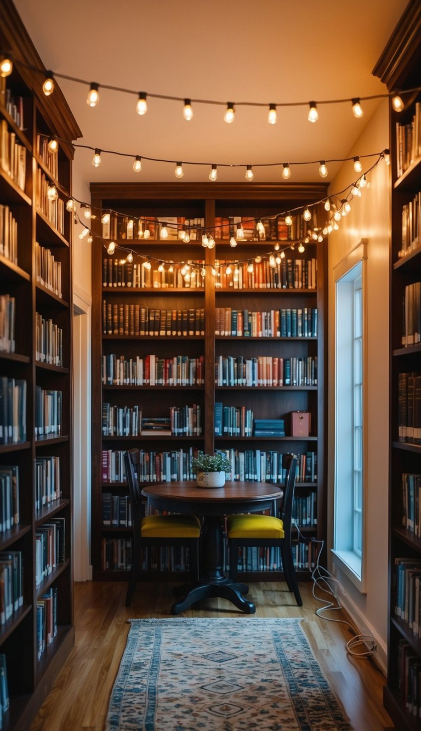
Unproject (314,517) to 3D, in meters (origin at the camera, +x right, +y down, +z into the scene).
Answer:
(0.82, 1.20, 5.16)

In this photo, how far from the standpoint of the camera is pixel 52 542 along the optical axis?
3.41 m

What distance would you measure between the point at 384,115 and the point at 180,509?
2630 millimetres

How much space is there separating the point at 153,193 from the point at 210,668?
11.4ft

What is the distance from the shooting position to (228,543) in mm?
4789

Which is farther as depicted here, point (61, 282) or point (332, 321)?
point (332, 321)

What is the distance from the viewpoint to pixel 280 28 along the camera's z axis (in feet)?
9.72

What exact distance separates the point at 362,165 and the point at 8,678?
3438mm

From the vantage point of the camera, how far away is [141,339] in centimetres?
525

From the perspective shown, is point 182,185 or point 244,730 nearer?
point 244,730

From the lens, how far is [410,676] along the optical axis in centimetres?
271

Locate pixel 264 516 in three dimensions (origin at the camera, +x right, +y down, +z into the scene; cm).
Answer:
(39, 109, 472)

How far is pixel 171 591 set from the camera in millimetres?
4805

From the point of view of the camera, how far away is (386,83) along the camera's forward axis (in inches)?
122

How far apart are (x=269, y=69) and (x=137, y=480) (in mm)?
3057

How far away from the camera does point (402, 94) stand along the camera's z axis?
294 cm

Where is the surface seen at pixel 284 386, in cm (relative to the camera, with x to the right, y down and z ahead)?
(58, 16, 515)

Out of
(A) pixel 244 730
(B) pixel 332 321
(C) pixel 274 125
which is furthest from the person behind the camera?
(B) pixel 332 321

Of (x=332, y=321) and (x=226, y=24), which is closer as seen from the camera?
(x=226, y=24)

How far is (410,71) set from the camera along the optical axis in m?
2.87

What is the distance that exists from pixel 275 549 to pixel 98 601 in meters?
1.42

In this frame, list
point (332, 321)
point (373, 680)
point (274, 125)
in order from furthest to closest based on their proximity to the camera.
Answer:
point (332, 321) → point (274, 125) → point (373, 680)

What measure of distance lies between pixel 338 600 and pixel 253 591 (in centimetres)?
64
